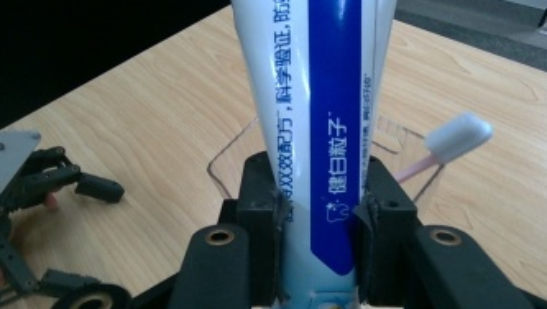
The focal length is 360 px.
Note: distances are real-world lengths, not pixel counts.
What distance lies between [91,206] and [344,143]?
34.3cm

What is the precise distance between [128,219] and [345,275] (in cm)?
29.7

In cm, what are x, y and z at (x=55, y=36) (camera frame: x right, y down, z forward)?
(-41.7, -22.5, 68.7)

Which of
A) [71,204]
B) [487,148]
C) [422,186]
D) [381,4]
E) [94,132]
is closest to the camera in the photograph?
[381,4]

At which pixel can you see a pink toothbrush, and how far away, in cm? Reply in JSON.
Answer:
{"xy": [444, 145], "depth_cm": 17.1}

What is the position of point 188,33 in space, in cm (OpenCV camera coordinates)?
(-12.9, -18.2, 54.3)

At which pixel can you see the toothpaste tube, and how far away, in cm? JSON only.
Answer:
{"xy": [332, 119], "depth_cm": 7.3}

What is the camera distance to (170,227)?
0.321m

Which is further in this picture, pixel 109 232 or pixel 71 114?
pixel 71 114

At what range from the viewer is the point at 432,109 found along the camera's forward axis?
363mm

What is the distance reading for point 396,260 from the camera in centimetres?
7.5

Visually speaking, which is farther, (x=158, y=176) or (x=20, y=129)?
(x=20, y=129)

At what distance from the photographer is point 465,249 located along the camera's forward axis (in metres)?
0.066

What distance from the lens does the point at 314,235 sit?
79mm

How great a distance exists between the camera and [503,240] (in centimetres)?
26.5

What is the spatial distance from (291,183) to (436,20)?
1.774 m

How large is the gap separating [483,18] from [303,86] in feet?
5.644

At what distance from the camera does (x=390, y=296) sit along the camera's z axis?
78 mm

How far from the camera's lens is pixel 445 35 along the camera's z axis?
1482mm

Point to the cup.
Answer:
[240,155]
